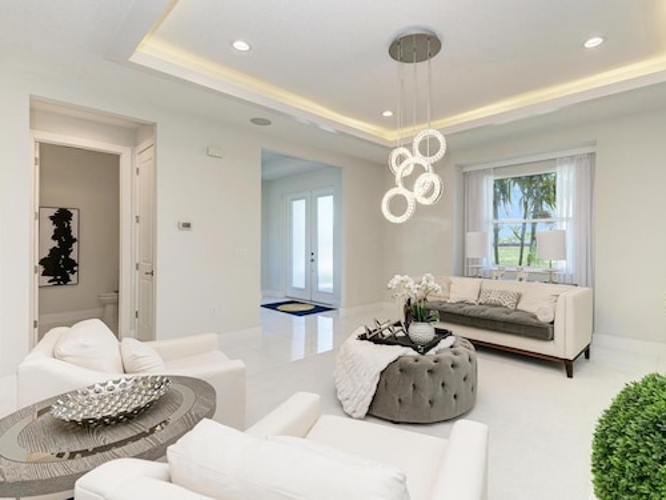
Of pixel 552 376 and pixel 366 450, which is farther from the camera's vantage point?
pixel 552 376

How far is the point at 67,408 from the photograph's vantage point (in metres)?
1.58

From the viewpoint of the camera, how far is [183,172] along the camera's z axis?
4560 millimetres

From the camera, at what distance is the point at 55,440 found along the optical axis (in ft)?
4.72

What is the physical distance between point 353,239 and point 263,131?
249 centimetres

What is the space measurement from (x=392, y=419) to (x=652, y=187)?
4044mm

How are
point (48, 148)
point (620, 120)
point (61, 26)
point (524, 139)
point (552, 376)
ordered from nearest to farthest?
point (61, 26)
point (552, 376)
point (620, 120)
point (524, 139)
point (48, 148)

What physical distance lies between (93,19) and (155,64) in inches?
25.8

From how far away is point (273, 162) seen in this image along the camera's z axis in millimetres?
7272

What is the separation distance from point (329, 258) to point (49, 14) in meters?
5.68

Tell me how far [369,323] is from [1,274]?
4331 millimetres

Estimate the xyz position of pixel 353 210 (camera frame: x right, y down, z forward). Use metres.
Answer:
(0.40, -0.73, 6.59)

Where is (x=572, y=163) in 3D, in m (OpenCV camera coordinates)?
(3.26, -1.18, 4.65)

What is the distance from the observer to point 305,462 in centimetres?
92

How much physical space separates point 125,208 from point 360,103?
333 centimetres

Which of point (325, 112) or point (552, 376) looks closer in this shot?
point (552, 376)

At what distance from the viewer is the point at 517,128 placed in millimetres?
4591

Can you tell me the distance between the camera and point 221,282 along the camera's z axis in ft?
16.1

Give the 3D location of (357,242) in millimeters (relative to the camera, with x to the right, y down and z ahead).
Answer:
(480, -152, 6693)

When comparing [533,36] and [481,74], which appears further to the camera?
[481,74]

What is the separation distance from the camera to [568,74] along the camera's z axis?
135 inches

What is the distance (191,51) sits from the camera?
3346 millimetres

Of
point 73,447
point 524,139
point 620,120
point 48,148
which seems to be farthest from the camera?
point 48,148
